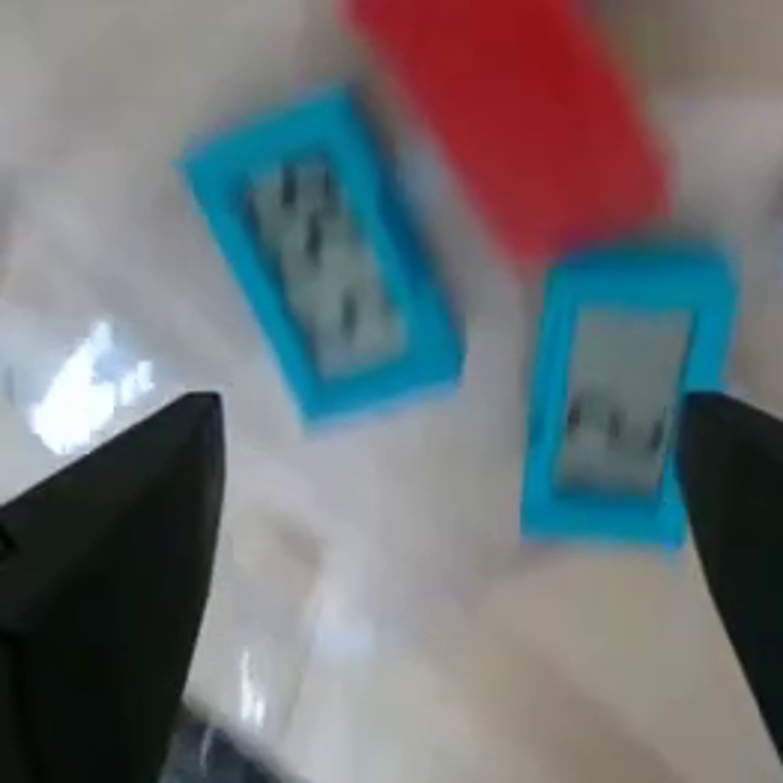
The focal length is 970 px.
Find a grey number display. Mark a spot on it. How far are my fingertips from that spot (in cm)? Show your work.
Where the fingertips would meet: at (467, 435), depth ~ 10.9 cm
Grey number display: at (306, 228), depth ~ 18.9 cm
Ahead = object depth - fingertip depth = 18.9 - 10.9 = 8.0 cm
Right of the fingertips ~ -2.3 cm
Down from the fingertips ~ -2.7 cm
Distance = sqrt(ahead**2 + right**2 + down**2) = sqrt(8.0**2 + (-2.3)**2 + (-2.7)**2) = 8.8 cm
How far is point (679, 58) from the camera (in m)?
0.17
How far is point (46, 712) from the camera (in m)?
0.06
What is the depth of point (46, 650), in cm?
6.2
